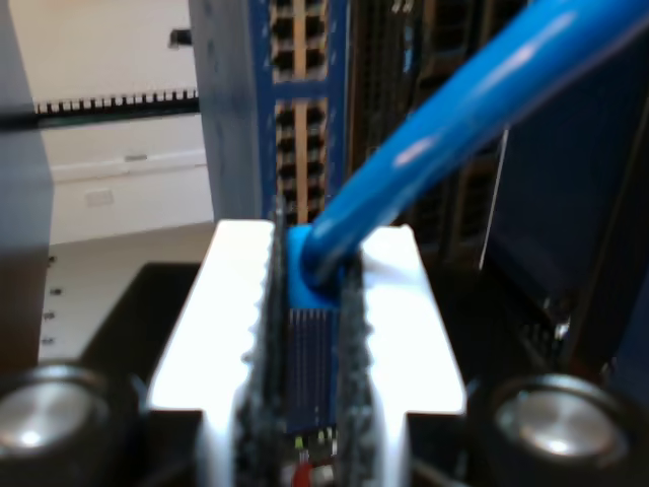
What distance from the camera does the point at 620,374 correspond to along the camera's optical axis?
46.4 cm

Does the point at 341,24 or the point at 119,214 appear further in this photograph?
the point at 119,214

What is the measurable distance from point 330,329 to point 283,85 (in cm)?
15.1

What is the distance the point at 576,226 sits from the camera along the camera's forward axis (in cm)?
47.3

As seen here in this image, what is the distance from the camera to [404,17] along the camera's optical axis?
0.901ft

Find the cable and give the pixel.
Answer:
(446,112)

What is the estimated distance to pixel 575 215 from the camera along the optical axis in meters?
0.470

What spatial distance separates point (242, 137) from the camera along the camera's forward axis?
1.077ft

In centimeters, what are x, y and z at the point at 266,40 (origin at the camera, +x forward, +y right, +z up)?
(27.2, -2.9, 8.8)

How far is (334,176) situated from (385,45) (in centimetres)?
6.9

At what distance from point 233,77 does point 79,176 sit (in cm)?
276.9

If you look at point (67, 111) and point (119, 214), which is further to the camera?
point (119, 214)

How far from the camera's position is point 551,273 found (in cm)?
52.2

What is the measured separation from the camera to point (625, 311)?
0.438m

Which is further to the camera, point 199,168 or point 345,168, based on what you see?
point 199,168

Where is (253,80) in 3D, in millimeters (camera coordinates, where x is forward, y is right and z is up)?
(281, -36, 73)

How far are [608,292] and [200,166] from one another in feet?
9.032

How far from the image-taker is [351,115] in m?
0.300
